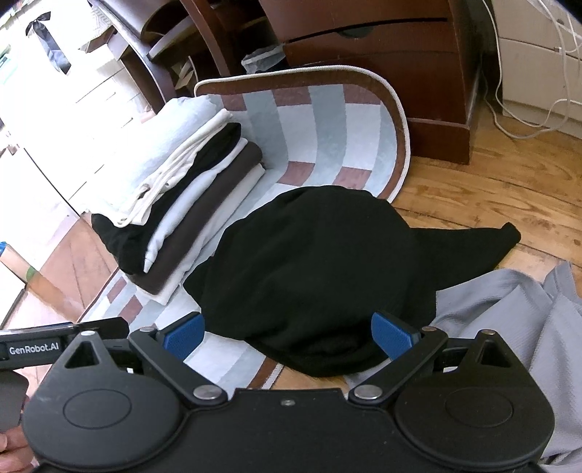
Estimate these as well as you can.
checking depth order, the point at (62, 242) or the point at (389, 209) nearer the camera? The point at (389, 209).
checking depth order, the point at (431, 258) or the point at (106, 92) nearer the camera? The point at (431, 258).
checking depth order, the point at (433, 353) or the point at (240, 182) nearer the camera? The point at (433, 353).
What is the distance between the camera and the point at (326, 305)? 268 millimeters.
